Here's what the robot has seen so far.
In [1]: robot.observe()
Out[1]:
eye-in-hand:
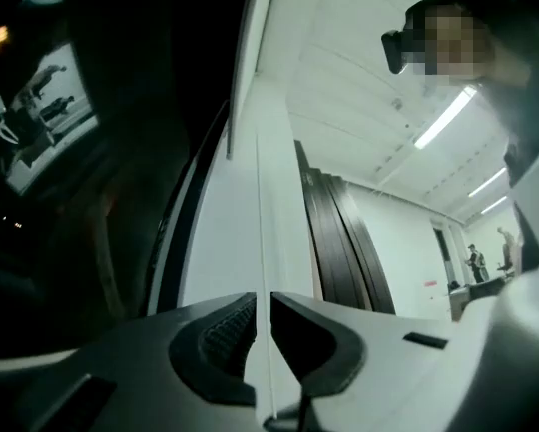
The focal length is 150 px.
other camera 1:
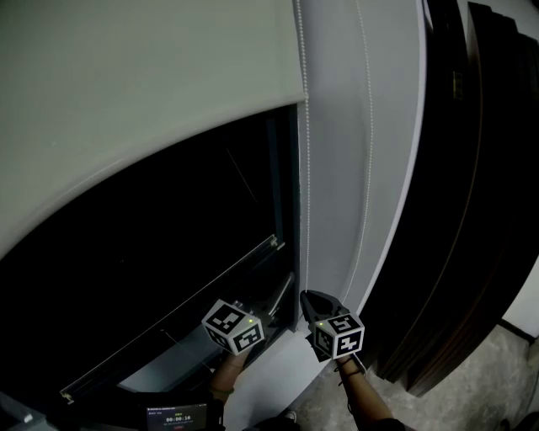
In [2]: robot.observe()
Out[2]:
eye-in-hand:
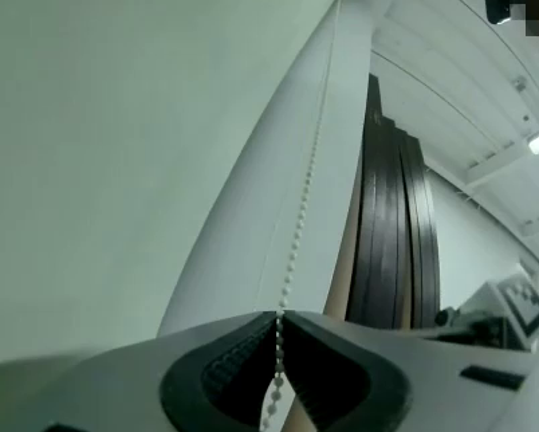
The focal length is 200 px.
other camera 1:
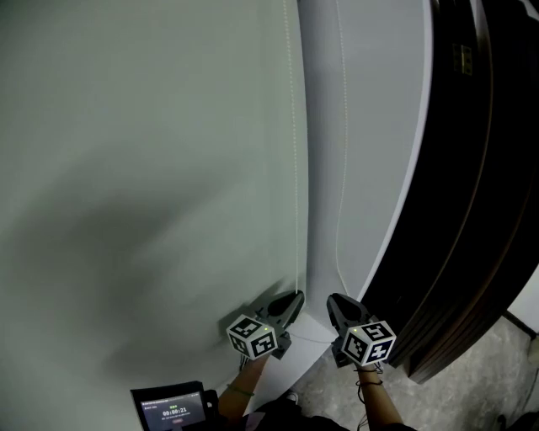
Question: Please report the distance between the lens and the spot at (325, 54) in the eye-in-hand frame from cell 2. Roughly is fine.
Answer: approximately 0.46 m

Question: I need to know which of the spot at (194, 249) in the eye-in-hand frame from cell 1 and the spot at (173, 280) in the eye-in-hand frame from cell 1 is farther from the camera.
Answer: the spot at (194, 249) in the eye-in-hand frame from cell 1

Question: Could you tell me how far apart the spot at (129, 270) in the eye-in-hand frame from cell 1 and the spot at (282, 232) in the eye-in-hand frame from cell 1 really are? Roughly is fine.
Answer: approximately 0.27 m

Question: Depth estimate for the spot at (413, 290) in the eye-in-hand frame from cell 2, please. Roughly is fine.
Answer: approximately 0.49 m

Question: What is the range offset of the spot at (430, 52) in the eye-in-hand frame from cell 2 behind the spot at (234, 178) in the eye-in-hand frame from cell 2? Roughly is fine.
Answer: approximately 0.69 m

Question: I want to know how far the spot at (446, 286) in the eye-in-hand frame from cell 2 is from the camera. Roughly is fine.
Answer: approximately 1.58 m

